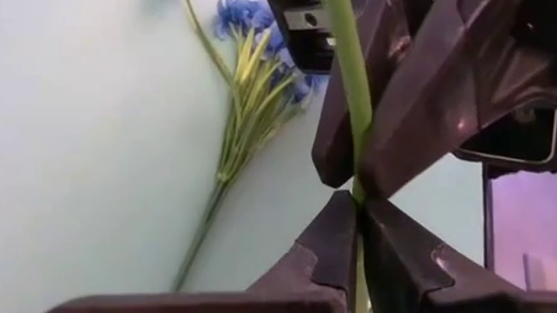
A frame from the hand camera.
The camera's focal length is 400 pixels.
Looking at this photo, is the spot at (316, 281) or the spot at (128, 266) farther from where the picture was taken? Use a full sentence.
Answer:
Of the pair the spot at (316, 281) and the spot at (128, 266), the one farther out is the spot at (128, 266).
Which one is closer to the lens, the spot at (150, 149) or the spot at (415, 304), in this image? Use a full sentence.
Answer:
Between the spot at (150, 149) and the spot at (415, 304), the one more in the foreground is the spot at (415, 304).
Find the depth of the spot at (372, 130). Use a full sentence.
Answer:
Judging by eye, the spot at (372, 130) is 9.7 centimetres from the camera.
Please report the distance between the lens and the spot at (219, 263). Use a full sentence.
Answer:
The picture puts the spot at (219, 263) at a depth of 26.8 centimetres.
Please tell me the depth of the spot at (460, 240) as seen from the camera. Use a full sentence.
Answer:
Looking through the camera, the spot at (460, 240) is about 46.6 centimetres away.
